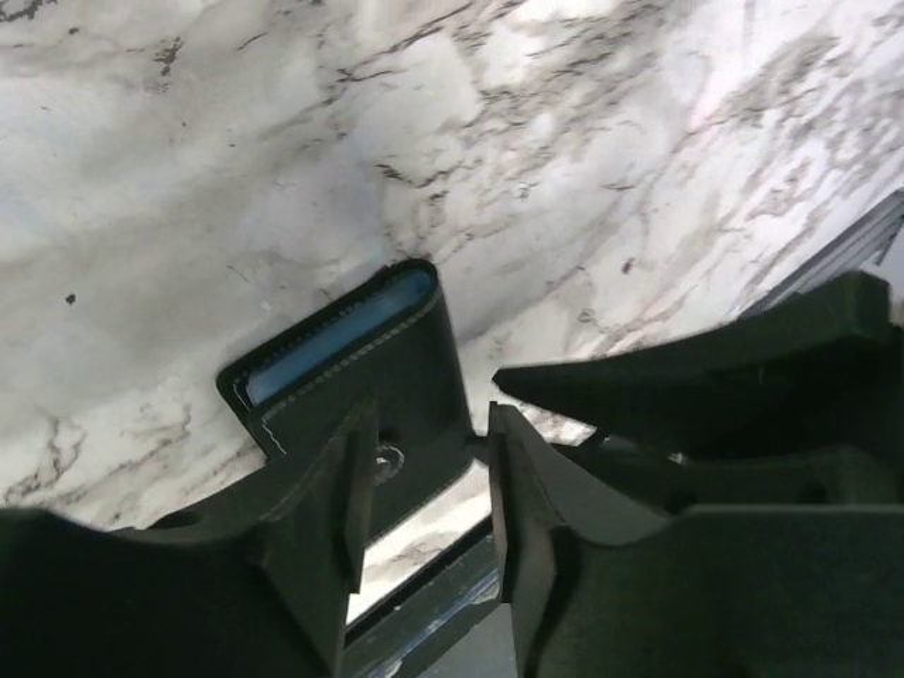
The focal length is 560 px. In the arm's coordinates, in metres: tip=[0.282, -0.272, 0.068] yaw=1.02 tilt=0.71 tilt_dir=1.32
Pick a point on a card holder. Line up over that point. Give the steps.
Card holder: at (382, 345)
Where the gripper would land: (371, 359)
Error right in the picture: about 0.004 m
Error up in the picture: about 0.003 m
Picture right, in the arm's axes = (cos(yaw), sin(yaw)) = (cos(1.02), sin(1.02)) = (0.523, 0.852)
Picture up, in the arm's axes = (-sin(yaw), cos(yaw)) = (-0.852, 0.523)
Move = error right * picture right + error up * picture up = 0.004 * (0.523, 0.852) + 0.003 * (-0.852, 0.523) = (0.000, 0.005) m
Target = tip + move = (0.282, -0.272) + (0.000, 0.005) = (0.282, -0.267) m
Distance to move = sqrt(0.000^2 + 0.005^2) = 0.005 m
Lined up already (within 0.02 m)? 0.005 < 0.02, so yes
